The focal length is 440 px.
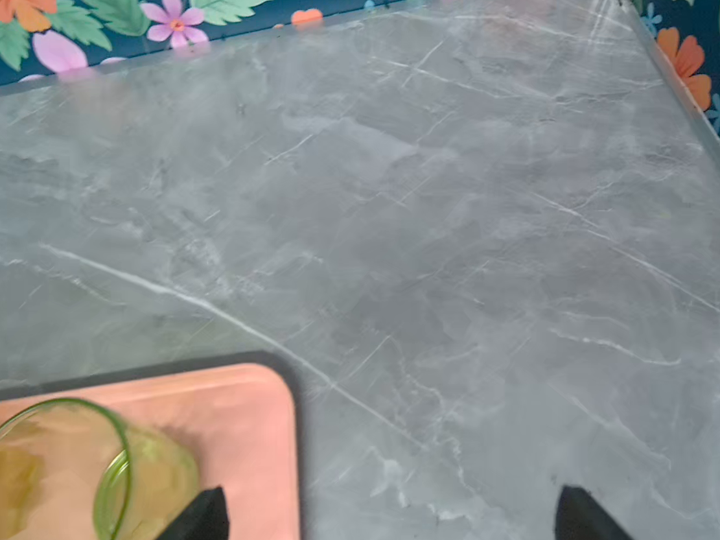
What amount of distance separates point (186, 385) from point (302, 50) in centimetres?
30.8

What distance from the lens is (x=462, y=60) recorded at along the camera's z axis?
0.401m

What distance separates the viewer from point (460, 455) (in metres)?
0.274

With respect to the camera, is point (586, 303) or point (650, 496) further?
point (586, 303)

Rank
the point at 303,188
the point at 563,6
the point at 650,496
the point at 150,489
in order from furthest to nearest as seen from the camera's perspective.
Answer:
the point at 563,6 > the point at 303,188 > the point at 650,496 > the point at 150,489

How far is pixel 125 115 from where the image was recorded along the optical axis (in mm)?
424

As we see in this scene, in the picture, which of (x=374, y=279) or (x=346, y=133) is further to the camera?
(x=346, y=133)

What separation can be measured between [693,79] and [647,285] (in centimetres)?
25.7

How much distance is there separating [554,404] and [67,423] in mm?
281

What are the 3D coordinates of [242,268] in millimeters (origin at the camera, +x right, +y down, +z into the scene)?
(-89, -2, 346)

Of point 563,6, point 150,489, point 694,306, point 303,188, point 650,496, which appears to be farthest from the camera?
point 563,6

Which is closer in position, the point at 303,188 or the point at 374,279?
the point at 374,279

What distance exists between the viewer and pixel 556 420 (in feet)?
0.897

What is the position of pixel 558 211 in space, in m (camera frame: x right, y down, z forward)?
(0.155, -0.043, 0.330)

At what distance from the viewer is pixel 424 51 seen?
1.349ft

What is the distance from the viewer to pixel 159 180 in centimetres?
38.9

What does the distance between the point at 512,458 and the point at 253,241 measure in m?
0.238

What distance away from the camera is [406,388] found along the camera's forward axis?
0.294 m

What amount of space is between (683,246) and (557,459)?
17.5 centimetres

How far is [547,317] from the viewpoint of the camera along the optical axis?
299 millimetres

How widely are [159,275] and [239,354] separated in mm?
94

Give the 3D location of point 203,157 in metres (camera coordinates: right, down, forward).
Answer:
(-0.136, -0.094, 0.394)

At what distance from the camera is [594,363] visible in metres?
0.284
